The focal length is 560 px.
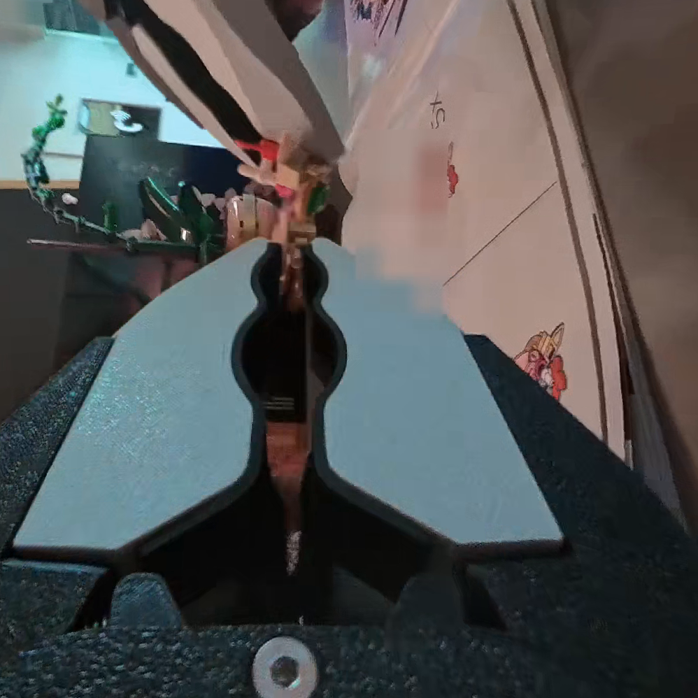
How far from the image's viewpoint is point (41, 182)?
37.7 cm

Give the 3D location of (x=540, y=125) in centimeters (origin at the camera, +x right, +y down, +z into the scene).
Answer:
(5.2, -6.3, 15.5)

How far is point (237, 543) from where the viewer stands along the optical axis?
75 mm

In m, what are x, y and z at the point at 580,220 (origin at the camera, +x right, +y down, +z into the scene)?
(0.055, -0.032, 0.140)

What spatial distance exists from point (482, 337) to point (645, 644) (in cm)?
4.7

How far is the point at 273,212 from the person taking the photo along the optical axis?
0.36 metres

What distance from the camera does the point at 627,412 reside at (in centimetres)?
12.6

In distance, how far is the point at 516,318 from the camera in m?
0.17

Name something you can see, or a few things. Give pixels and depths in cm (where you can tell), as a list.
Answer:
- lego flower [280, 171]: 14.8 cm
- potted lego plant [168, 229]

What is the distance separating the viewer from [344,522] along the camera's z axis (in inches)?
2.90

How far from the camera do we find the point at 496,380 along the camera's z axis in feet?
0.29

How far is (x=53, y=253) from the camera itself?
52.8cm
